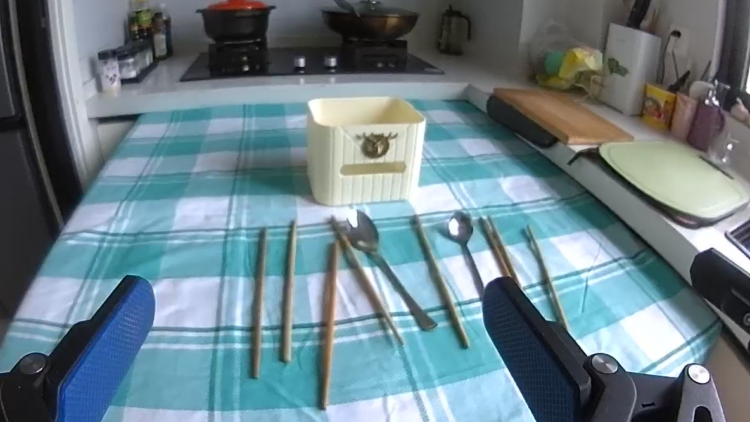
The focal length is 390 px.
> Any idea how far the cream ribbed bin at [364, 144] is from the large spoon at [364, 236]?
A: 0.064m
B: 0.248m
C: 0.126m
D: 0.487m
C
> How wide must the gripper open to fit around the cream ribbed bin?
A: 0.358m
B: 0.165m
B
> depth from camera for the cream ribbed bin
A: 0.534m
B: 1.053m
A
